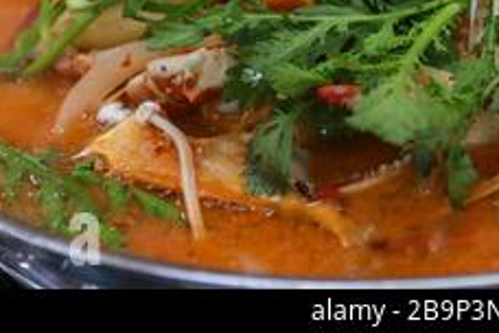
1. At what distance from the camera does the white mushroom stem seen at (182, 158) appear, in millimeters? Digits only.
482
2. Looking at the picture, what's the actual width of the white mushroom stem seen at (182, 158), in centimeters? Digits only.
0.3
